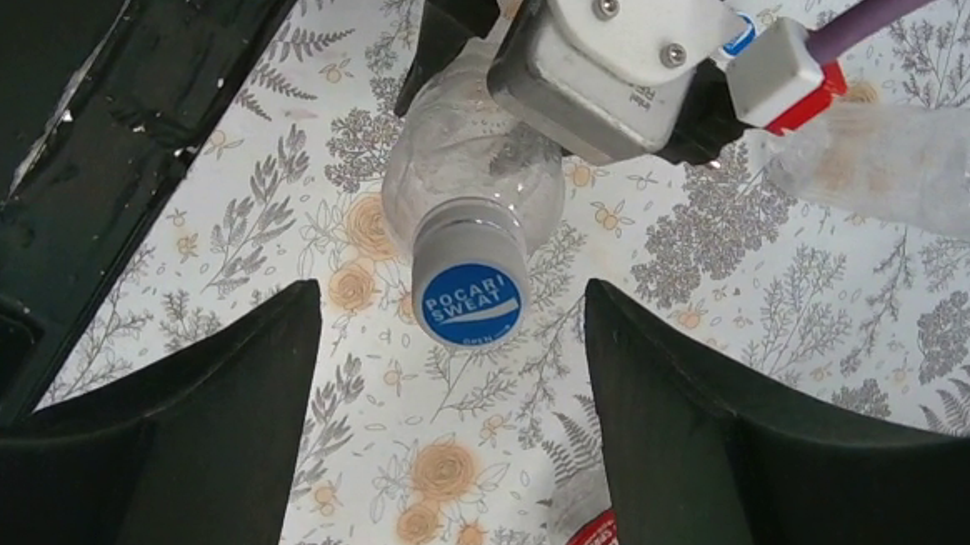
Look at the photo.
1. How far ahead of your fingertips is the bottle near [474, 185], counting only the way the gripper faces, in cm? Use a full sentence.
The along-axis distance from the fingertips to the bottle near [474, 185] works out to 4.4 centimeters.
